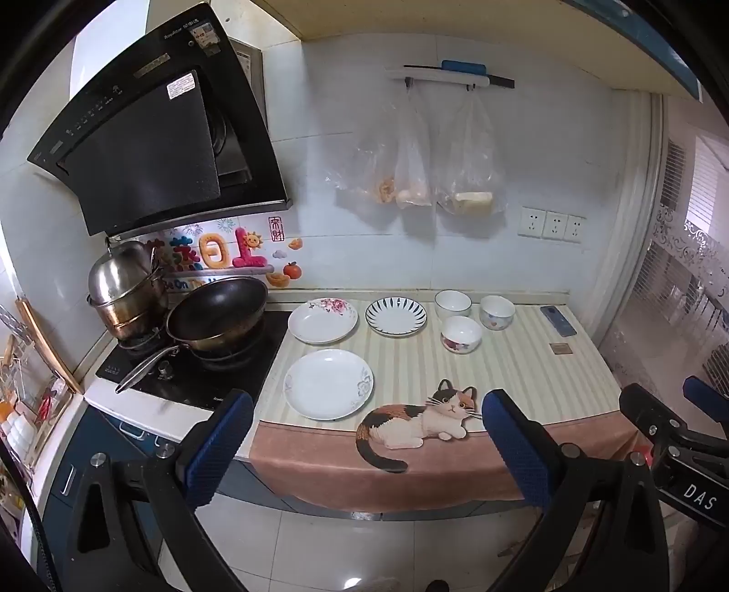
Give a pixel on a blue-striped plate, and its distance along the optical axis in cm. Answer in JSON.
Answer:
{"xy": [396, 315], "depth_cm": 80.6}

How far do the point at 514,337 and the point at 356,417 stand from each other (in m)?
0.488

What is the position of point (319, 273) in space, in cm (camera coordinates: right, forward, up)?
(-12.6, 82.8, 11.0)

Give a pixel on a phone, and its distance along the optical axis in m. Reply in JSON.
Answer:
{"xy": [558, 320], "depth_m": 0.739}

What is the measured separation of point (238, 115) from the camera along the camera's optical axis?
16.67 inches

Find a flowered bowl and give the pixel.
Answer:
(497, 311)

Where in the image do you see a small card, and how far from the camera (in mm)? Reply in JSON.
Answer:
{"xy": [561, 348], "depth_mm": 648}

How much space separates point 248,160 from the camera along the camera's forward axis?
530 mm

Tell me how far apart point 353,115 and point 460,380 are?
672 millimetres

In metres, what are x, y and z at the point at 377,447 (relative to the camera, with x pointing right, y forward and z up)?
(0.029, 0.486, -0.259)

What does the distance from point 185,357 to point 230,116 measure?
2.049 feet

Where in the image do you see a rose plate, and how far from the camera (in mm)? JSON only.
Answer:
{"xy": [323, 319], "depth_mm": 804}

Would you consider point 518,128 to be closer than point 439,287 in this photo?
Yes

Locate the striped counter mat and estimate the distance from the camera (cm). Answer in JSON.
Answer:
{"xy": [501, 373], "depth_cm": 60.8}

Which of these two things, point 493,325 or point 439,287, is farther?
point 439,287

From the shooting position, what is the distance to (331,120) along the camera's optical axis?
0.563 metres

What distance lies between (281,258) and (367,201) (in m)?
0.307

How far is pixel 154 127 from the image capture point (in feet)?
1.239

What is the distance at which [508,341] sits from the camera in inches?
27.24

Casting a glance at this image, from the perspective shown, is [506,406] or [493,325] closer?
[506,406]

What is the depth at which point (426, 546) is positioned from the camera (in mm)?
757

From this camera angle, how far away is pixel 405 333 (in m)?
0.711

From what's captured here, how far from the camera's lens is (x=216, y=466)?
0.078 m
